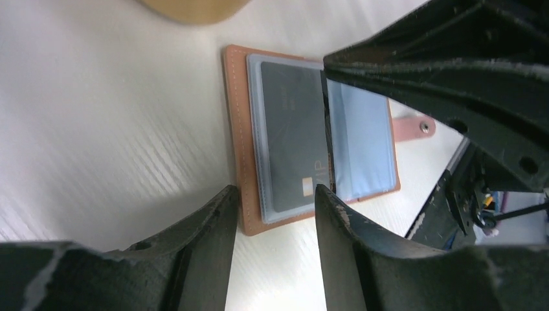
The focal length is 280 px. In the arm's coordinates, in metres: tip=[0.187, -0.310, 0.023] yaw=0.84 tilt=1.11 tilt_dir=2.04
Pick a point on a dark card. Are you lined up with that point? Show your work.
Dark card: pixel (288, 142)
Where the gripper would land if lowered straight down: (264, 191)
Gap right in the picture ≈ 0.015 m
Gap up in the picture ≈ 0.028 m
Picture right, in the arm's axes = (cos(yaw), sin(yaw)) = (cos(0.84), sin(0.84)) = (0.667, 0.745)
Picture up, in the arm's axes = (-sin(yaw), cos(yaw)) = (-0.745, 0.667)
Move = gap right · picture right + gap up · picture up = 0.015 · (0.667, 0.745) + 0.028 · (-0.745, 0.667) = (-0.011, 0.030) m
Target = tip + move = (0.187, -0.310) + (-0.011, 0.030) = (0.176, -0.280) m
Length of the move = √((-0.011)² + 0.030²) = 0.032 m
Lined up (within 0.02 m)? 0.032 ≥ 0.02, so no
